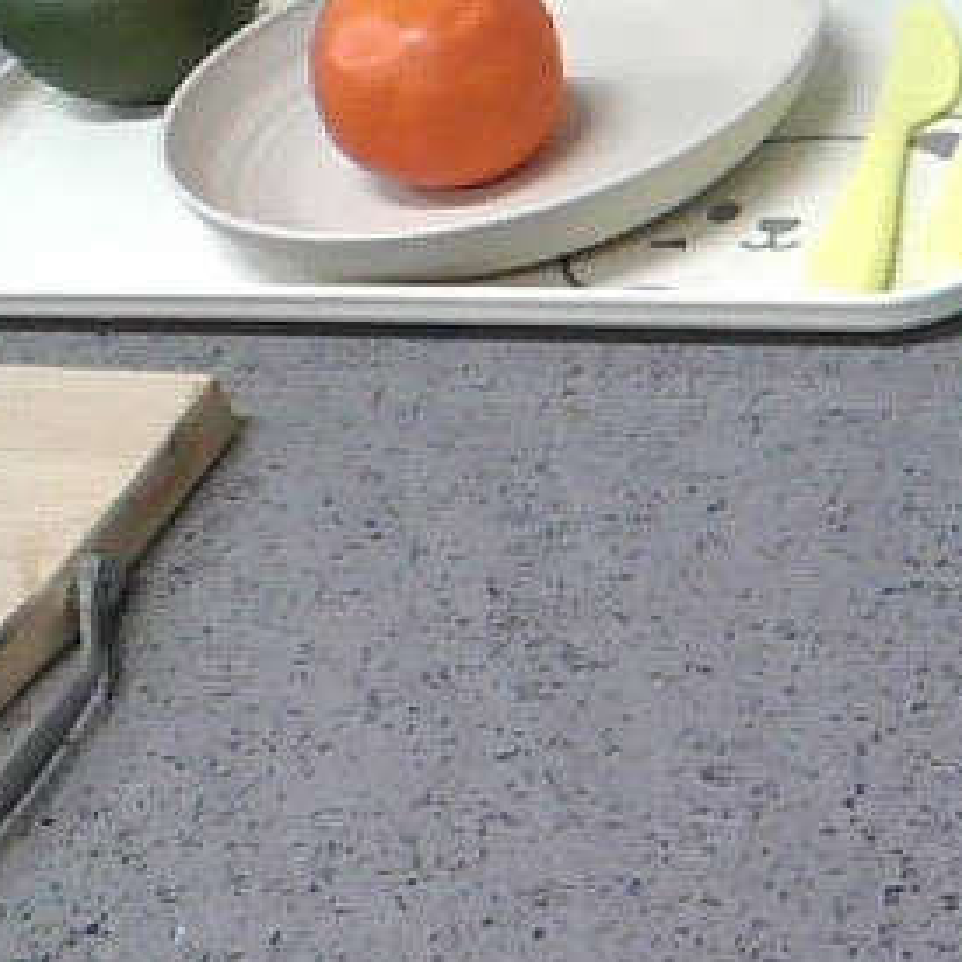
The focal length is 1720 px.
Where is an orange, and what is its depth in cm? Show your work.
Pixel: (439, 71)
Edges: (317, 91), (557, 43)
Apparent size = √((557 - 317)² + (91 - 43)²) = 245 px
Actual size ≈ 6.8 cm
Depth = focal length × actual size / apparent size = 1720 × 6.8 / 245 = 47.7 cm
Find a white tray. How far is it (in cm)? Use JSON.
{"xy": [33, 208], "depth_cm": 55.3}
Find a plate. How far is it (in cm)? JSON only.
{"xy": [687, 19], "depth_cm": 56.9}
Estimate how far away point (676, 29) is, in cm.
56.4
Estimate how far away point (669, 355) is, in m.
0.43
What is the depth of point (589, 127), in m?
0.52
